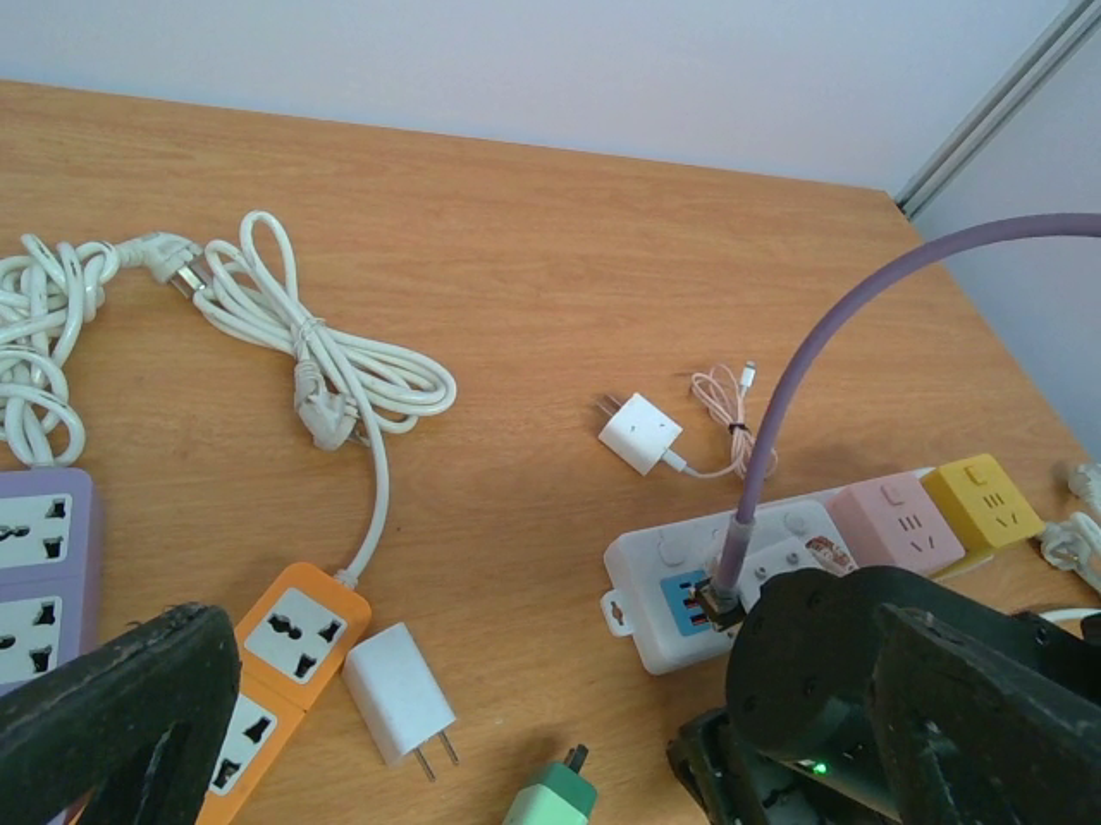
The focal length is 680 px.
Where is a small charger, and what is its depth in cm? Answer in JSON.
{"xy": [637, 432], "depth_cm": 45.1}
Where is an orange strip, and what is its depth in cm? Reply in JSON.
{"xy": [284, 660], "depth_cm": 30.1}
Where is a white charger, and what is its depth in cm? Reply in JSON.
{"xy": [405, 696], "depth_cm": 29.2}
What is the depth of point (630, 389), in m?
0.51
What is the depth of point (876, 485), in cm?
40.4
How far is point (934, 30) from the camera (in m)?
0.67
